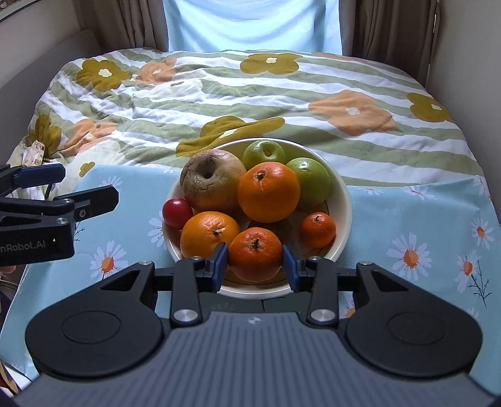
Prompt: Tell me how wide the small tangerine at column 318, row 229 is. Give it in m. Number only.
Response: 0.04

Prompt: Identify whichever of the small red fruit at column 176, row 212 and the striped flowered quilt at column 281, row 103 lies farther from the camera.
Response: striped flowered quilt

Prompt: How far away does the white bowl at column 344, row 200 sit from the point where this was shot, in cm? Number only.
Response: 23

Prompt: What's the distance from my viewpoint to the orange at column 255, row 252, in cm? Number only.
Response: 13

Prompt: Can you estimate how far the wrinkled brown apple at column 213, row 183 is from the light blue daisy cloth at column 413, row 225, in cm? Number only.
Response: 24

